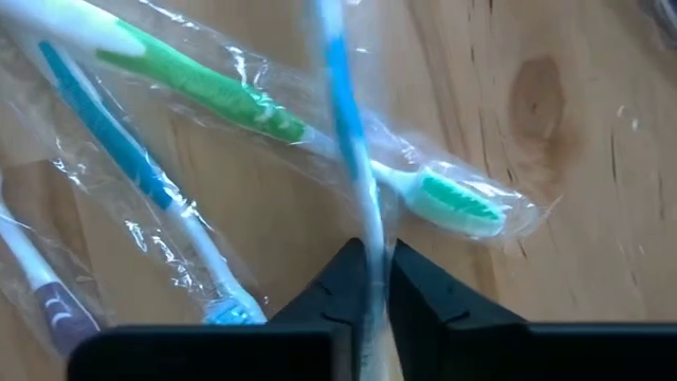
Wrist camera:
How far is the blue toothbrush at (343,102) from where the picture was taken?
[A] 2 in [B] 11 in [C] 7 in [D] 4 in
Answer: D
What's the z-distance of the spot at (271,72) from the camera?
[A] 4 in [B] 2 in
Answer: A
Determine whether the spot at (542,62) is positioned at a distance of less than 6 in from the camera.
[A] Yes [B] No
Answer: A
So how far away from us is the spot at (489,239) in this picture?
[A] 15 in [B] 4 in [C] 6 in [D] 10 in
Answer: B
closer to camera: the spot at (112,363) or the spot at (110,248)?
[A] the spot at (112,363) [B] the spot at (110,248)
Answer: A
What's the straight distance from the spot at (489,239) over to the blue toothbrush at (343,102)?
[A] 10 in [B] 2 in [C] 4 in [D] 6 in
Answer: B
